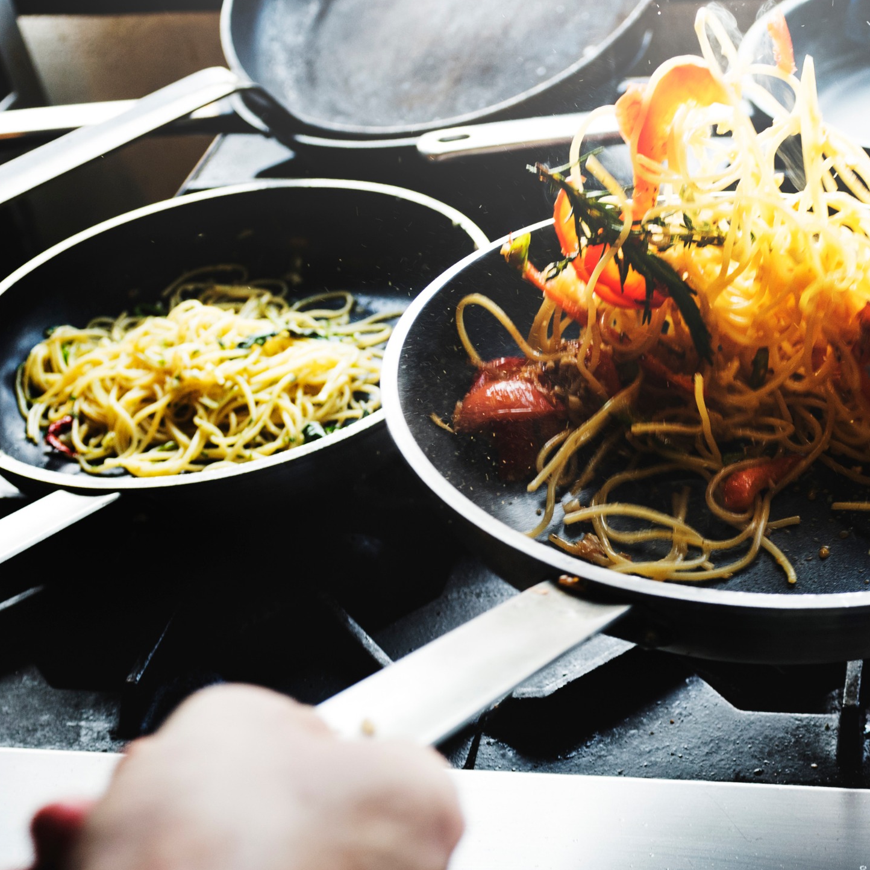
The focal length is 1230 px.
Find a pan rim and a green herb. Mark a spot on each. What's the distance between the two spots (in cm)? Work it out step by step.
Pan rim: at (761, 599), depth ≈ 39.5 cm
Green herb: at (632, 256), depth ≈ 49.7 cm
Offset in the image plane ≈ 13.5 cm
Depth offset = 49.7 − 39.5 = 10.2 cm
Distance = √(offset in the image plane² + depth offset²) = √(13.5² + 10.2²) = 16.9 cm
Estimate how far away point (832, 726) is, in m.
0.486
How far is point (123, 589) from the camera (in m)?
0.572
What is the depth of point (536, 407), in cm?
52.3
